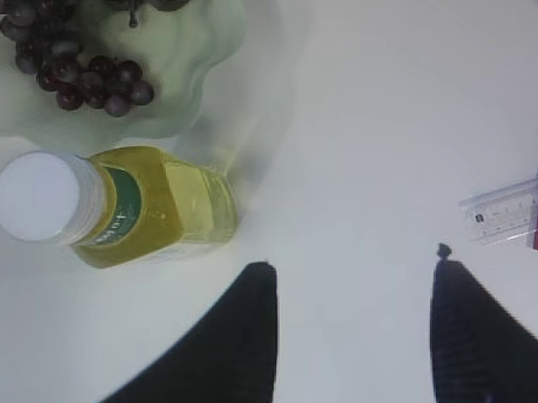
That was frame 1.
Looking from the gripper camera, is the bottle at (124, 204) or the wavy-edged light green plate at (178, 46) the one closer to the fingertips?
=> The bottle
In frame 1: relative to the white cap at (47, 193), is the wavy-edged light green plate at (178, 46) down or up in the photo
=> Up
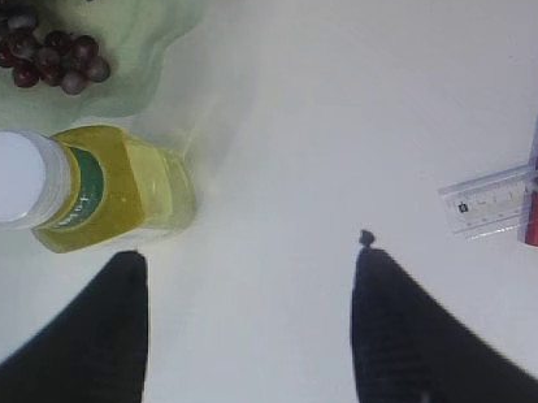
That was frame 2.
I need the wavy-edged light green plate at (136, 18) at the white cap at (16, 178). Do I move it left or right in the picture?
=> Left
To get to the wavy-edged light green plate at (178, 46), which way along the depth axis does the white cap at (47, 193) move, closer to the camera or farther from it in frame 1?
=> Farther
